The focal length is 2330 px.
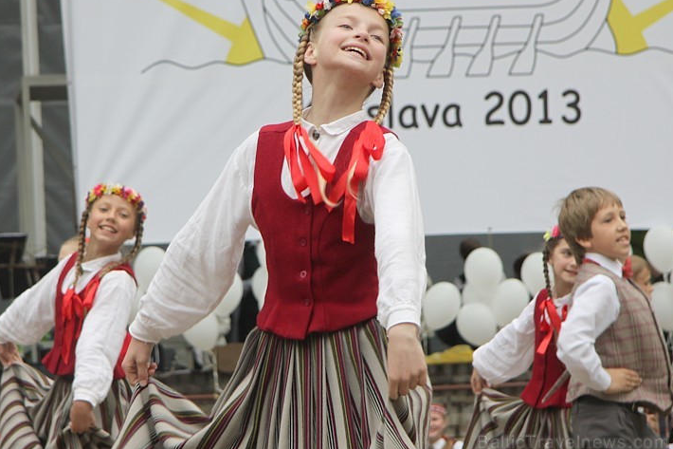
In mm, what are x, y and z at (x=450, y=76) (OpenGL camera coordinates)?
(586, 758, -11943)

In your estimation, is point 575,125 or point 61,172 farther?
point 61,172

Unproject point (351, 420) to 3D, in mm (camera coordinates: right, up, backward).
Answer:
(34, -452, -5397)

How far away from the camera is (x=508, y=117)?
11882 mm

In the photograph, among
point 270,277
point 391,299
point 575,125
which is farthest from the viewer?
point 575,125

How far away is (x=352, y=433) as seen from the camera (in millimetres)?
5359

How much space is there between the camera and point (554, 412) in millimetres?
9052

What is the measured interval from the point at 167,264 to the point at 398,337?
4.56 ft

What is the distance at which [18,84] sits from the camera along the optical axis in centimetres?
1586

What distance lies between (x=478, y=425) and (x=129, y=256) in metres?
1.65

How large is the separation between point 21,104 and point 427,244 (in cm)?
289

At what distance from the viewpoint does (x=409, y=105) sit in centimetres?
1189

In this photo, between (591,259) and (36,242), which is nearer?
(591,259)

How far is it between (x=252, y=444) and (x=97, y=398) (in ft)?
11.2

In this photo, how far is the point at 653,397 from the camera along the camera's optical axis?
824 cm

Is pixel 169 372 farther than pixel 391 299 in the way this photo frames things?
Yes

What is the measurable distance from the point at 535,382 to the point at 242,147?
3.54 metres

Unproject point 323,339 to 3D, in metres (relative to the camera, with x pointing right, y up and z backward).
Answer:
(-0.03, -0.27, -5.55)

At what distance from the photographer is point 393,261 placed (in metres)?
4.93

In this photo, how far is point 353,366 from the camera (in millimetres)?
5481

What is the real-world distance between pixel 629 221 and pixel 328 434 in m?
6.52

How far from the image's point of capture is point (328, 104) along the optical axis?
5.87 m

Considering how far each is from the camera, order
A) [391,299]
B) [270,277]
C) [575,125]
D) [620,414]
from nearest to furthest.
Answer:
[391,299]
[270,277]
[620,414]
[575,125]
